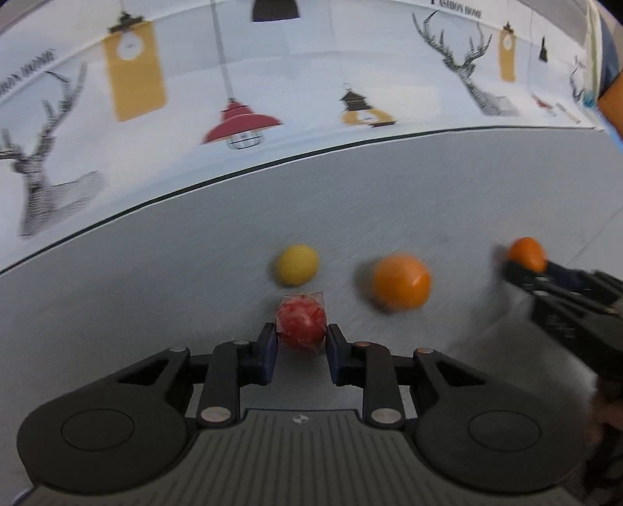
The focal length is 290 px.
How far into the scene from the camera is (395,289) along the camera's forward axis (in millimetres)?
167

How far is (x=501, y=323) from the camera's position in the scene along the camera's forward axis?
178 millimetres

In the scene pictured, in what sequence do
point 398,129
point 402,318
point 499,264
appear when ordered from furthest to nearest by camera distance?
1. point 398,129
2. point 499,264
3. point 402,318

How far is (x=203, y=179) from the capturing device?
233 mm

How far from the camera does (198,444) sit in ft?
0.159

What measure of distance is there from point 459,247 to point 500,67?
0.444m

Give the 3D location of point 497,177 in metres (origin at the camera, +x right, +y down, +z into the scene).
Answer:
(0.212, -0.092, 0.256)

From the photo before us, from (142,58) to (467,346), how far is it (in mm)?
397

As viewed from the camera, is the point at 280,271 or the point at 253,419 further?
the point at 280,271

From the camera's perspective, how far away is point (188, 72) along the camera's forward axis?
9.60 inches

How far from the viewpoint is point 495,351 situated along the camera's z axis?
0.550ft

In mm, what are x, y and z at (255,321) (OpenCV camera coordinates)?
(-30, 38, 178)

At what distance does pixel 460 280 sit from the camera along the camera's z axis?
0.641 feet

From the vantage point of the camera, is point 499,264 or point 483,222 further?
point 483,222

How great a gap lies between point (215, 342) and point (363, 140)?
0.738ft

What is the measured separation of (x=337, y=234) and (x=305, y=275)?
0.047m

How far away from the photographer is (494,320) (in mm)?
179
